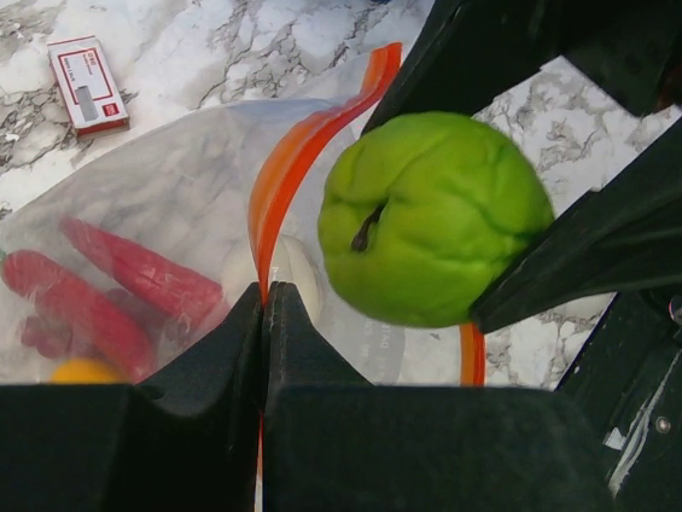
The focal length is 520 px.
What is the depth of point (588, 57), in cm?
17.0
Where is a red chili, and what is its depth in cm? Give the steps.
Pixel: (39, 279)
Endpoints: (70, 325), (97, 289)
Size in the image = √((97 − 70)² + (325 − 289)²) = 45 px
Real size ≈ 2.4 cm
Distance from the camera = focal length × real size / size in the image = 520 × 2.4 / 45 = 27.7 cm
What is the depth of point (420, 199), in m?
0.131
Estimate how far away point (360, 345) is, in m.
0.360
